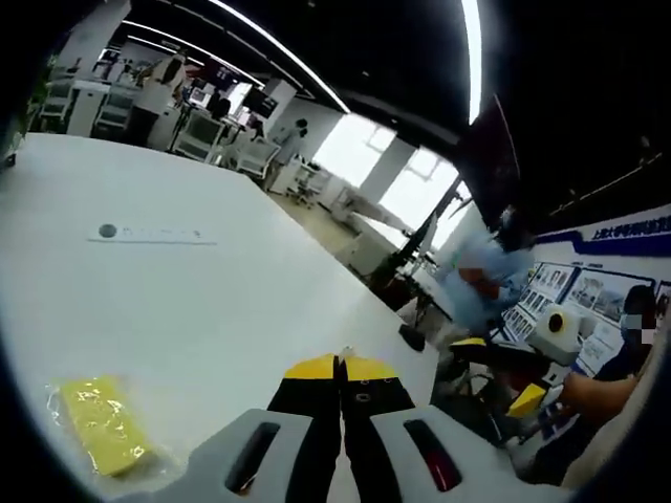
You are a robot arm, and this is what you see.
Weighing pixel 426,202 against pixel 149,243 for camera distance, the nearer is pixel 149,243.
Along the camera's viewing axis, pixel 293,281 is twenty inches out.
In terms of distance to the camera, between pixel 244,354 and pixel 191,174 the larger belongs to pixel 191,174.
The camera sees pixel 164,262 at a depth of eleven inches.
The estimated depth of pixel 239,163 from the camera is one hundred inches.
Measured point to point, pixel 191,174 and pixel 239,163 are eighty-eight inches apart.
